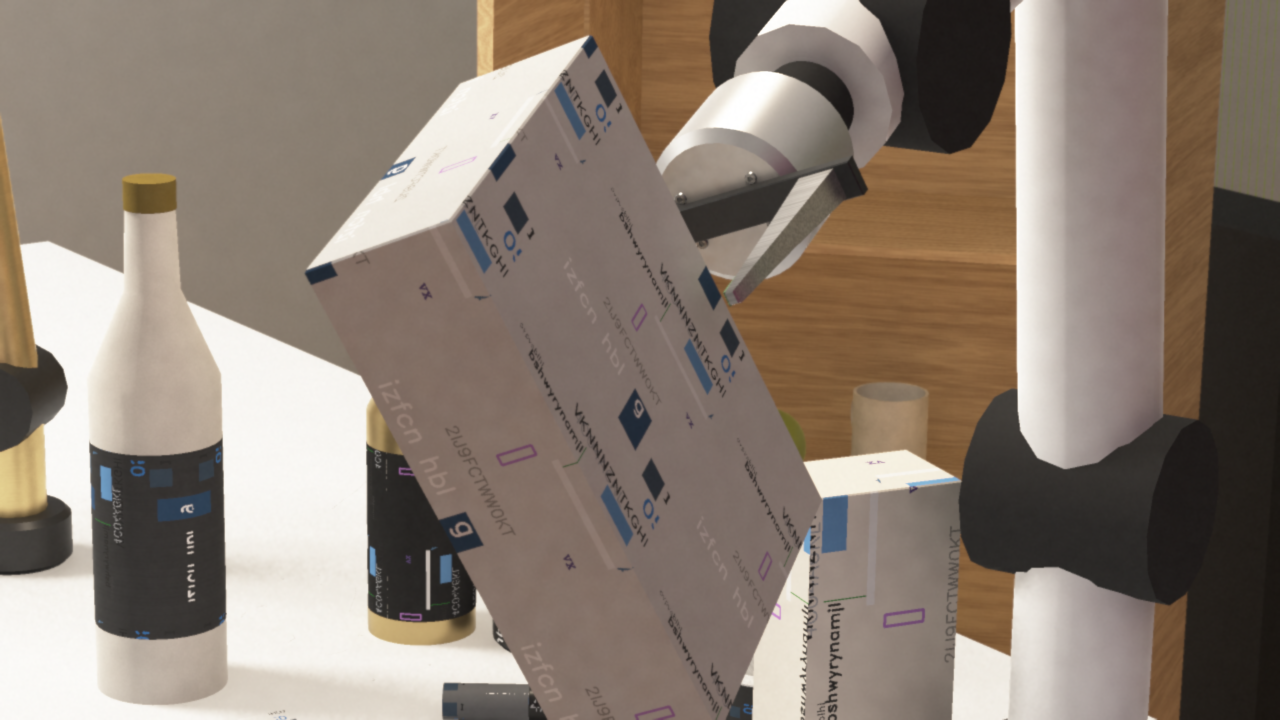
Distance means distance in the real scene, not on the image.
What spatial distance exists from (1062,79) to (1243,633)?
2372mm

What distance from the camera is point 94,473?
174.6cm

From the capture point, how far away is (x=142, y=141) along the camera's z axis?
16.425ft

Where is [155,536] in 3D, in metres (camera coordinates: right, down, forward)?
(-0.275, 0.100, 1.737)

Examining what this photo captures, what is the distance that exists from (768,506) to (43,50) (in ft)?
12.718

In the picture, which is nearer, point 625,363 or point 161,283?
point 625,363

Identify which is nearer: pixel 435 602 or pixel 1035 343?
pixel 1035 343

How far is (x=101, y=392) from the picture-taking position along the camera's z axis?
172.5 centimetres

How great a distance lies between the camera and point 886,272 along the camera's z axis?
313.8cm

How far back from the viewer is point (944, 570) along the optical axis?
5.402 feet

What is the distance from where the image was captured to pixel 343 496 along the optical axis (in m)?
2.150

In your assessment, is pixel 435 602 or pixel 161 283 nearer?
pixel 161 283

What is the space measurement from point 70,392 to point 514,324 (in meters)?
1.428

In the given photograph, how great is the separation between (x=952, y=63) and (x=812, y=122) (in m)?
0.120

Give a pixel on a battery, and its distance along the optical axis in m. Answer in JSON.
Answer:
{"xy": [490, 702], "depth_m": 1.737}

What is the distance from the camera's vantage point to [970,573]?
3.202m

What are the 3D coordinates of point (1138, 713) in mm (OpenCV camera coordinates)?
(259, 183, 1590)

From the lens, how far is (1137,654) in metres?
1.578
